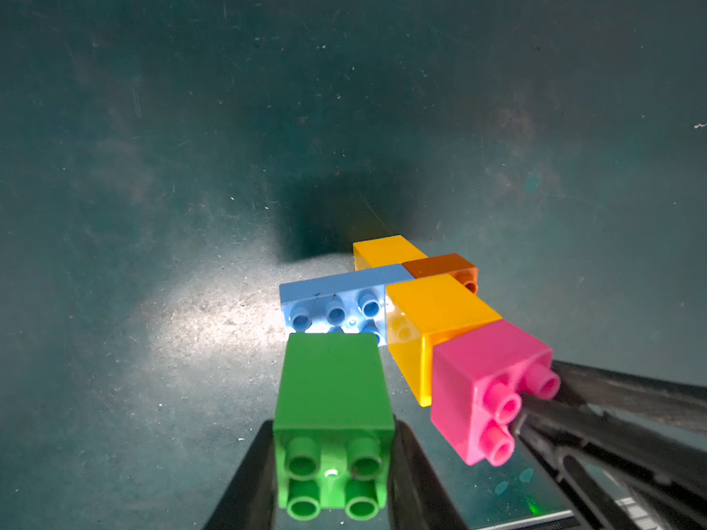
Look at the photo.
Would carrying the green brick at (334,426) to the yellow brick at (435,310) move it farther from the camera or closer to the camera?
farther

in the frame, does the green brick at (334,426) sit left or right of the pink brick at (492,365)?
left

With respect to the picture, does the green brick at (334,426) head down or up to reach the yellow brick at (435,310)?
up

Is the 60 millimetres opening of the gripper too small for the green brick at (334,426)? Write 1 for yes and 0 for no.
0

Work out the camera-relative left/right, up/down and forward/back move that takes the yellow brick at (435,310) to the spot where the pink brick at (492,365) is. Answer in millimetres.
10 millimetres right, 13 millimetres down, 23 millimetres back

